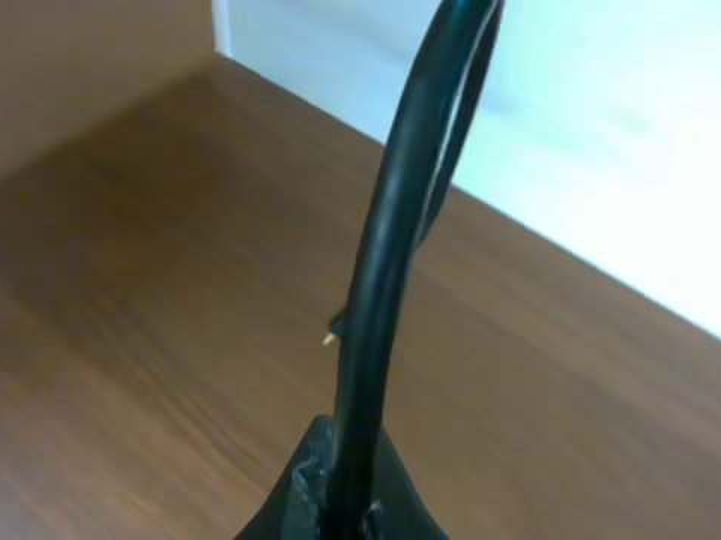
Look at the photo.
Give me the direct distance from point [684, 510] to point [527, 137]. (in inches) approx 15.1 inches
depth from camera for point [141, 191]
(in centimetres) Approximately 53.3 centimetres.
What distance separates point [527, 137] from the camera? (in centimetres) Point [527, 137] sits about 52.7 centimetres away.
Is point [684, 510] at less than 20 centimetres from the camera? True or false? False.
